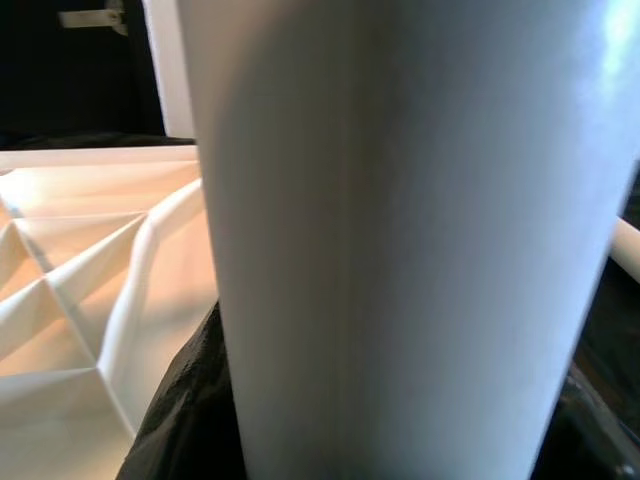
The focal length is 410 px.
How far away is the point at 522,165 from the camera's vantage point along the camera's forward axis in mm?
46

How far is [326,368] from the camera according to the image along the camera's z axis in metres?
0.06

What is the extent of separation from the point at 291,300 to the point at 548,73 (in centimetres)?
4.1

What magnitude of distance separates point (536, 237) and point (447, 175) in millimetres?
14

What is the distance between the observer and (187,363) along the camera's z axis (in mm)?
64

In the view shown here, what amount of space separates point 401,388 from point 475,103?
0.04 meters

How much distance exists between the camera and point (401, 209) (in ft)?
0.16

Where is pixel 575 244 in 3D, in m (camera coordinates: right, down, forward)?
(0.033, 0.001, 0.052)

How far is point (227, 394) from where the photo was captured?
2.42 inches

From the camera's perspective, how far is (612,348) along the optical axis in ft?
0.84

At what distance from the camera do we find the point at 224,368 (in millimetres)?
64

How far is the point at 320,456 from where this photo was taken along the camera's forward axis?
5.9 centimetres

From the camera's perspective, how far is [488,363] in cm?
5.5

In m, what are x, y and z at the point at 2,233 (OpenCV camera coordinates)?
(-0.269, -0.001, 0.340)

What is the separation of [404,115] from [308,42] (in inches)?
0.52

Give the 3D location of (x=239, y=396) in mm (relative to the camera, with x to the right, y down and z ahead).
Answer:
(-12, 25, 61)

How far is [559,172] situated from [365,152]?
0.075ft
